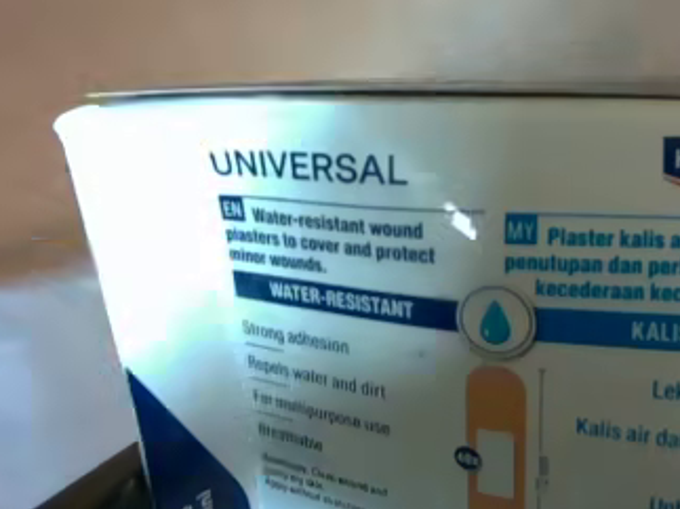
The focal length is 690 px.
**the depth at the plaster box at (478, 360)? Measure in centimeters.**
7.0cm

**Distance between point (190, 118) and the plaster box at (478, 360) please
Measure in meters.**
0.039m

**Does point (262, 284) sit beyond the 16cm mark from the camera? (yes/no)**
no

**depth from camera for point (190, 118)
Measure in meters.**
0.072m

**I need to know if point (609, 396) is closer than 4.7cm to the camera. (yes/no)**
no

